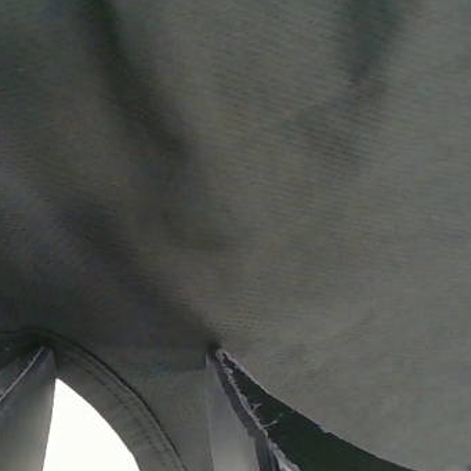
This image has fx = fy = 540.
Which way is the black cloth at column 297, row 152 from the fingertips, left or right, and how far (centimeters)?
The sideways correction needed to align the end effector with the black cloth at column 297, row 152 is 4.1 cm to the right.
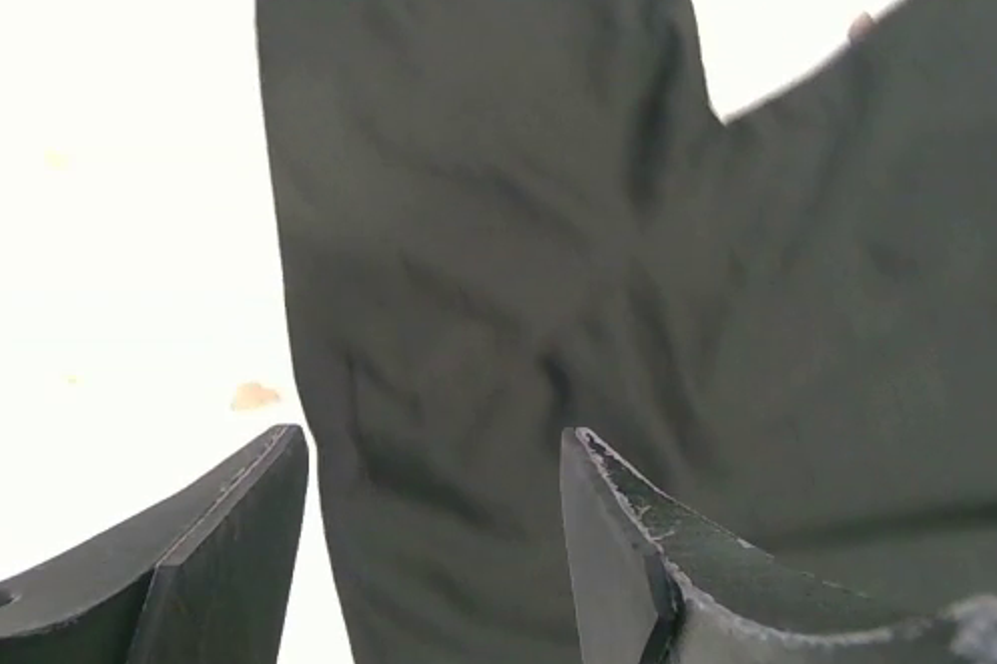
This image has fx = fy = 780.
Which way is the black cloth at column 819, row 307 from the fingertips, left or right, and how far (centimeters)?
The sideways correction needed to align the end effector with the black cloth at column 819, row 307 is 12.8 cm to the right.
